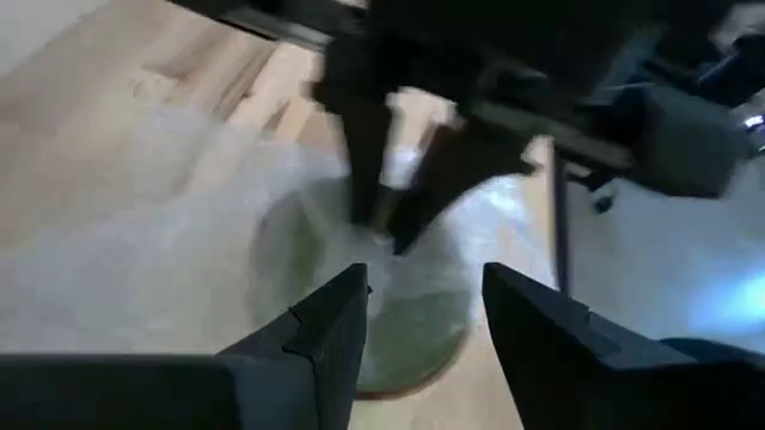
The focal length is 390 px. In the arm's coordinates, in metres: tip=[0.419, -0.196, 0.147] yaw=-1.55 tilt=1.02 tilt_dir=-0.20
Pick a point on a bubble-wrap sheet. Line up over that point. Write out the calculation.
Bubble-wrap sheet: pixel (169, 278)
Going straight down, the gripper lands at: (366, 346)
Offset right in the image ~ -0.096 m
Offset up in the image ~ 0.055 m
Image right, in the arm's axes = (cos(yaw), sin(yaw)) = (cos(-1.55), sin(-1.55)) = (0.021, -1.000)
Image up, in the arm's axes = (-sin(yaw), cos(yaw)) = (1.000, 0.021)
Move = offset right * image right + offset up * image up = -0.096 * (0.021, -1.000) + 0.055 * (1.000, 0.021) = (0.053, 0.097) m
New position = tip + move = (0.419, -0.196) + (0.053, 0.097) = (0.472, -0.099) m
Length of the move = sqrt(0.053**2 + 0.097**2) = 0.111 m
Lined up to begin with (within 0.02 m)? 0.111 >= 0.02, so no
